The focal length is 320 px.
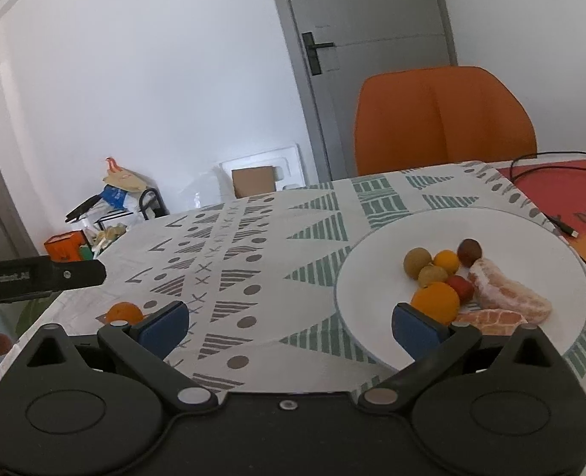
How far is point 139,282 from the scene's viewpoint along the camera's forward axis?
0.39m

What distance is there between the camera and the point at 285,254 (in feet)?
1.20

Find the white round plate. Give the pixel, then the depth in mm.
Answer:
(535,236), 227 mm

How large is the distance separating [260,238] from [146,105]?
167.7cm

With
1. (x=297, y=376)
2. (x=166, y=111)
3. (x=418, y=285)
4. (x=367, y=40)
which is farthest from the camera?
(x=166, y=111)

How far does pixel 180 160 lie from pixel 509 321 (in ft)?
6.23

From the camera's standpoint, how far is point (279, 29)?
1391 mm

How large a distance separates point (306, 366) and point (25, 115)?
2.73 metres

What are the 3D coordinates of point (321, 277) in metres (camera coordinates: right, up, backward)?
(0.028, -0.039, -0.313)

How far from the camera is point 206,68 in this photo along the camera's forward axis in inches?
59.89

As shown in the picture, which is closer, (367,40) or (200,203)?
(367,40)

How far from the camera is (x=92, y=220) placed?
1830mm

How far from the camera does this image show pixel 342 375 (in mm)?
211

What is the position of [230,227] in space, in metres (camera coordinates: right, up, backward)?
(-0.095, 0.016, -0.475)

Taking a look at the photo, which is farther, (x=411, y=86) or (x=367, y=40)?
(x=367, y=40)

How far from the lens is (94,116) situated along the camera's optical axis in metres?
1.68

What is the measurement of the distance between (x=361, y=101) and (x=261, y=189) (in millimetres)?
1147

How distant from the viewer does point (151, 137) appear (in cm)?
174.1
